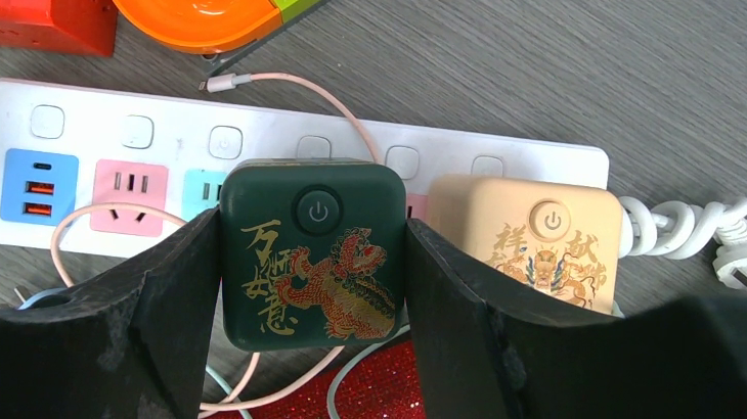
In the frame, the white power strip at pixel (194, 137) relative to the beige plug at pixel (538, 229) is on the left.
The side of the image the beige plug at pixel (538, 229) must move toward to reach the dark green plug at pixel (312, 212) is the left.
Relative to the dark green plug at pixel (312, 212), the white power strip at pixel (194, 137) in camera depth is farther.
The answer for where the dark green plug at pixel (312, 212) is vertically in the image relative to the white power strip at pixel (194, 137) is down.
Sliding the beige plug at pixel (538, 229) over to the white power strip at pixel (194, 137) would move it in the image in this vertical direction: up.
